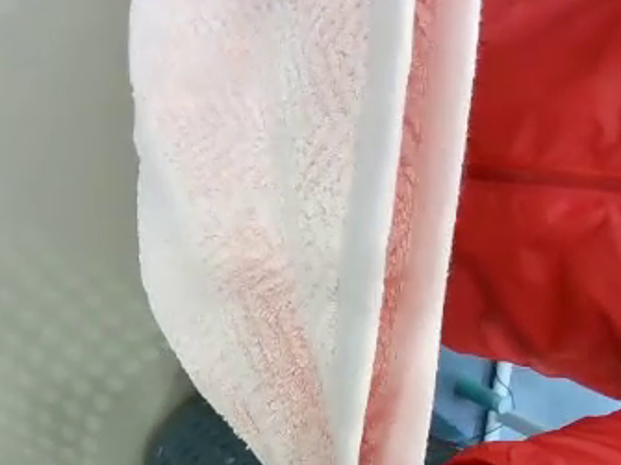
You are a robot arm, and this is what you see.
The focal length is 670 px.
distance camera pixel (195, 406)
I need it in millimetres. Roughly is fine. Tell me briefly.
Pixel (195, 406) is at a depth of 565 millimetres.
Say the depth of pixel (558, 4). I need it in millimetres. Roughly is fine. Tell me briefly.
From the viewpoint of this photo, pixel (558, 4) is 574 millimetres away.
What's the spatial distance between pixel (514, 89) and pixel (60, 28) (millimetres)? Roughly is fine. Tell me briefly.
The real-world distance between pixel (514, 89) and pixel (60, 28) is approximately 384 millimetres.
